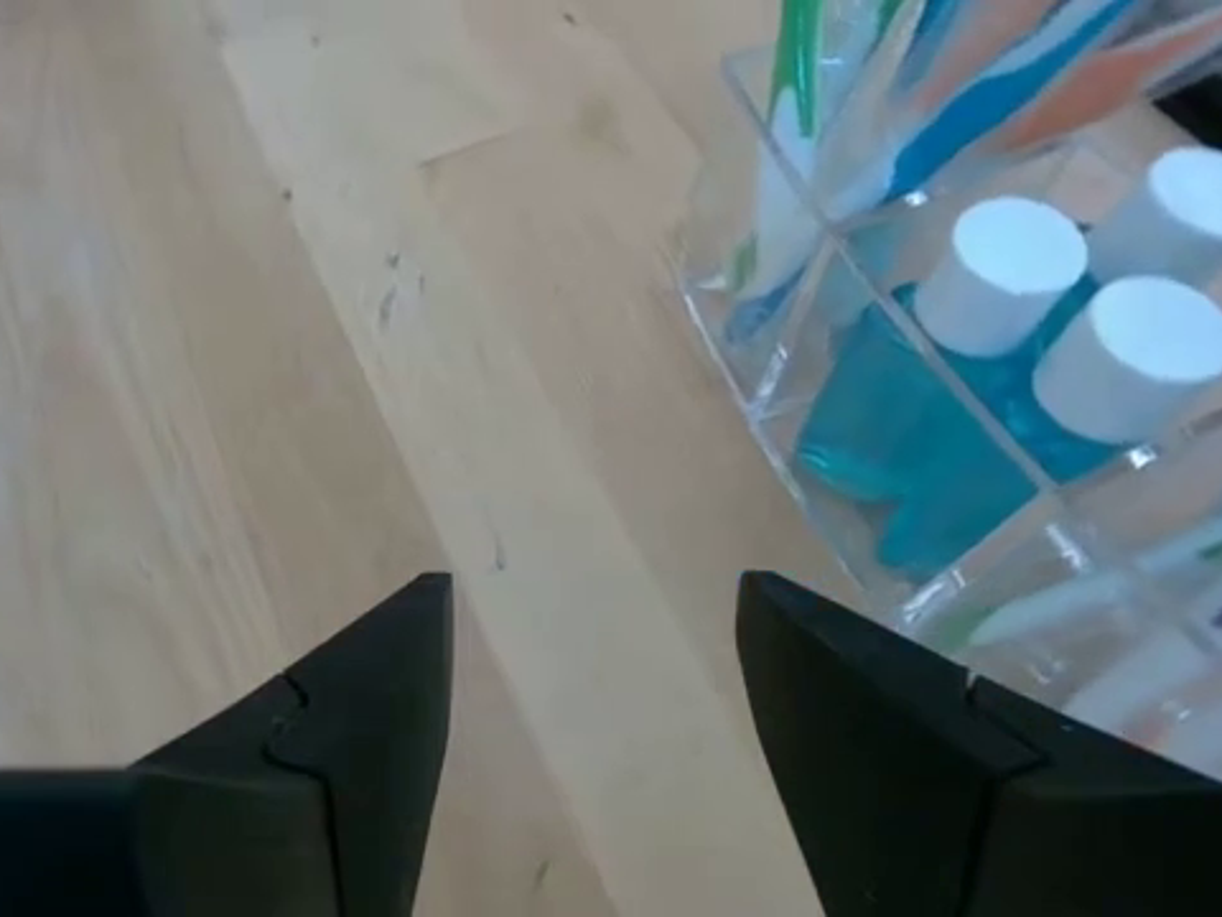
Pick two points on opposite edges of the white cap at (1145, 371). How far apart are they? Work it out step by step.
True size ≈ 2.2 cm
Opposite edges: (1085, 311), (1182, 408)
Size in pixels = √((1182 - 1085)² + (408 - 311)²) = 137 px
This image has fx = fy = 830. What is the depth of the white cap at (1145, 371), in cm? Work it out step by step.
Distance from the camera = focal length · true size / size in pixels = 830 · 2.2 / 137 = 13.3 cm
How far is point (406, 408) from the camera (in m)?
0.24
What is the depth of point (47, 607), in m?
0.21
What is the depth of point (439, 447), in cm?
23.6
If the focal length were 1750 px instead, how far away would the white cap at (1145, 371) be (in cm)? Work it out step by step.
Distance from the camera = focal length · true size / size in pixels = 1750 · 2.2 / 137 = 28.1 cm
